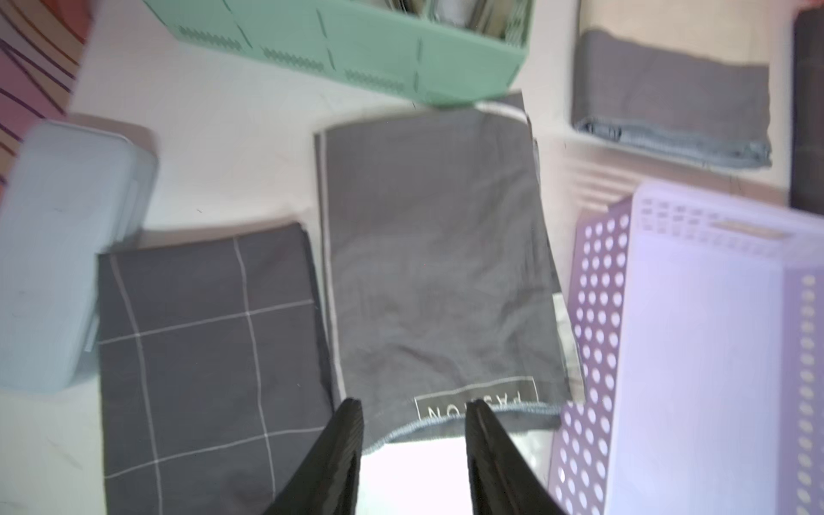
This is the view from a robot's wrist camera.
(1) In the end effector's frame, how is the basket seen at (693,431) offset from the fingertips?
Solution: 278 mm to the right / 187 mm down / 116 mm forward
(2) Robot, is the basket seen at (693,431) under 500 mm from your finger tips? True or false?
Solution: true
